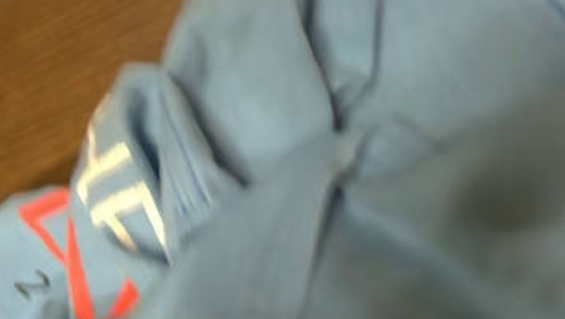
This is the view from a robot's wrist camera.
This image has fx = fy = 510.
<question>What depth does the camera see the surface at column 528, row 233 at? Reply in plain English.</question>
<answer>Depth: 16.4 cm.</answer>
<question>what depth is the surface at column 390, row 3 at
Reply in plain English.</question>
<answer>That's 18.8 cm.</answer>
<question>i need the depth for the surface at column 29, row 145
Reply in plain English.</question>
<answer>Close to 22.4 cm.</answer>
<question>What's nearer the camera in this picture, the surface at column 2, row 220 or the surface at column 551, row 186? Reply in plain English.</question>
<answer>That would be the surface at column 551, row 186.</answer>
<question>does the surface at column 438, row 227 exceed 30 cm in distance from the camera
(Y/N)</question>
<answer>N</answer>
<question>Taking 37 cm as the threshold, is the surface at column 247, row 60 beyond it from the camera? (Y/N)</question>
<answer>N</answer>
